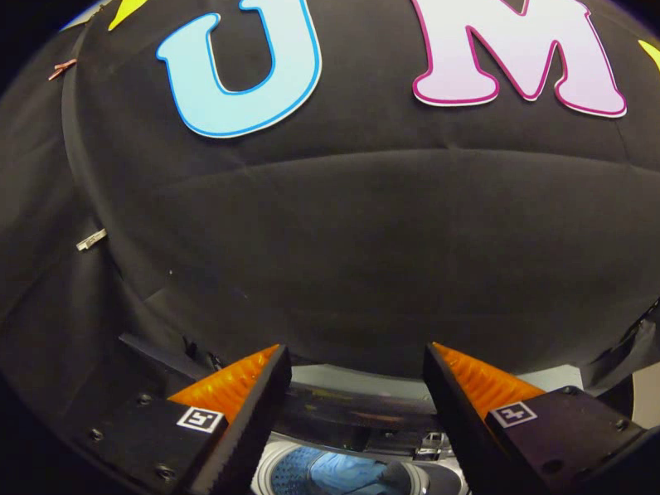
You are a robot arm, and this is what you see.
The point at [473, 335] is how far from the camera? Use a full sentence.
The point at [473, 335] lies at roughly 488 mm from the camera.
The point at [249, 124] is how far from the camera? Use a full sentence.
The point at [249, 124] lies at roughly 365 mm from the camera.
The point at [332, 342] is how far from the camera? Use a full sentence.
The point at [332, 342] lies at roughly 618 mm from the camera.
The point at [390, 299] is how far from the camera? Use a full sentence.
The point at [390, 299] lies at roughly 483 mm from the camera.
The point at [540, 301] is how far from the camera? Use a full sentence.
The point at [540, 301] lies at roughly 393 mm from the camera.
The point at [160, 212] is how far from the camera? Use a full sentence.
The point at [160, 212] lies at roughly 527 mm from the camera.
If I'm looking through this camera, how far away is the point at [361, 51]? Use a full sentence.
The estimated depth of the point at [361, 51] from the camera is 261 mm.
what's the real distance the point at [473, 335] to the point at [361, 51]
Use a full sentence.
The vector from the point at [473, 335] to the point at [361, 51] has a length of 615 mm.
